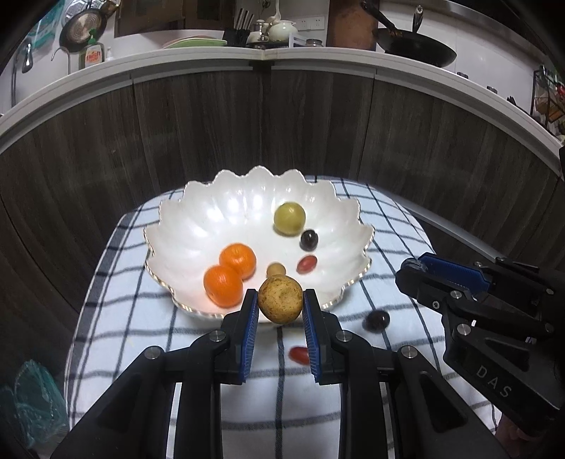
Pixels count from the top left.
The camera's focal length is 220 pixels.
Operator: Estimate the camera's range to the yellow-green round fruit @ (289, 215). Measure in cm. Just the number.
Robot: 30.3
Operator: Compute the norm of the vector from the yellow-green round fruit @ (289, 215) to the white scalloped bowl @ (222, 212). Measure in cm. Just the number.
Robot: 11.3
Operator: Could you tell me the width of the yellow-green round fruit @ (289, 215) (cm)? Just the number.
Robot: 4.5
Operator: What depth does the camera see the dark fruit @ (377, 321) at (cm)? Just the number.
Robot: 20.6
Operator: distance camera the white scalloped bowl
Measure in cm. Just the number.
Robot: 34.2
